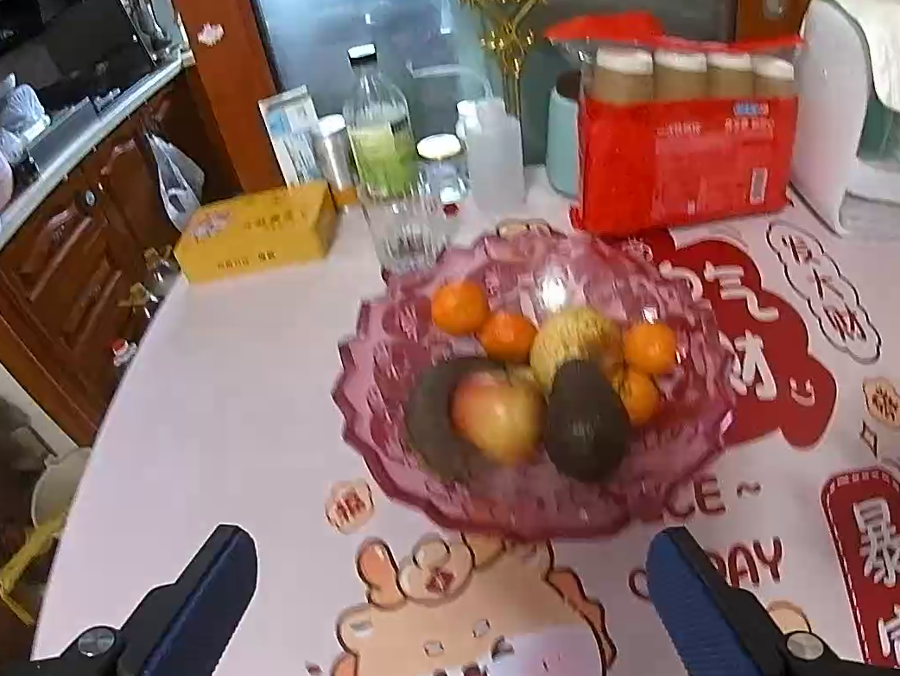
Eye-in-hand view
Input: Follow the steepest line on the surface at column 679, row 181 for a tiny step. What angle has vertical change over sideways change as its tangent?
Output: 86 deg.
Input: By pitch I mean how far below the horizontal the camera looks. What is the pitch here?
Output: 45 deg.
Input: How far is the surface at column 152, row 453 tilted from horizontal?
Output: 0 deg.
